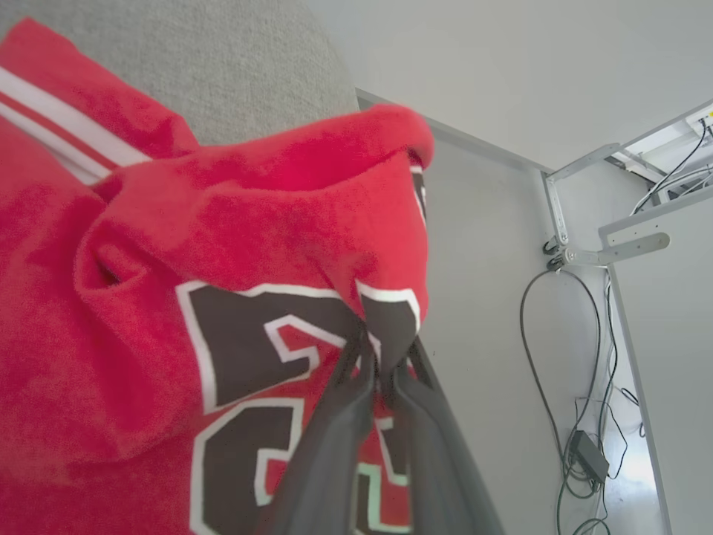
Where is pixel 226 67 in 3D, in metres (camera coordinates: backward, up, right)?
(-0.226, 0.122, -0.079)

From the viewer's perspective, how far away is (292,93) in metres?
0.25

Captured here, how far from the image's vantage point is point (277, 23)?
10.75 inches

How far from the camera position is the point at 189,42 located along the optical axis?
0.21 meters

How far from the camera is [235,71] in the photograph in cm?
22.8

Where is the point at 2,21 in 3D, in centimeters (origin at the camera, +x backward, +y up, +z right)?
(-15.9, 10.8, -15.6)

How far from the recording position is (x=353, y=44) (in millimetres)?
619

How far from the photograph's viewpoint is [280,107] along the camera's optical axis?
0.24 m

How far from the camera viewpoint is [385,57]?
63.0 centimetres

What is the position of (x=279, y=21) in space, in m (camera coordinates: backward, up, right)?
(-0.277, 0.186, -0.058)

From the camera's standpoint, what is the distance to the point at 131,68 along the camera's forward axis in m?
0.19

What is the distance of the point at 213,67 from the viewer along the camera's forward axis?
219mm
